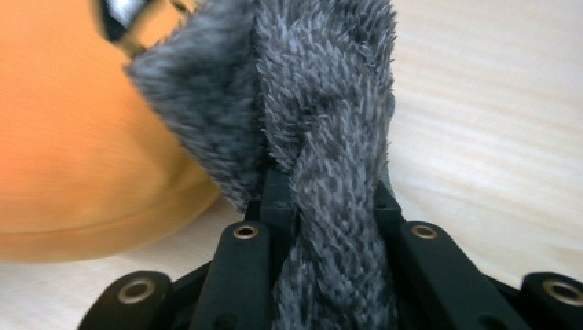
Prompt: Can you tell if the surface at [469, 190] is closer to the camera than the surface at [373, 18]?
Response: No.

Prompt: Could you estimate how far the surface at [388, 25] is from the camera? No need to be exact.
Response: Somewhere near 0.09 meters.

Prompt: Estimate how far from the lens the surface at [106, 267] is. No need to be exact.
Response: Estimated at 0.15 meters.

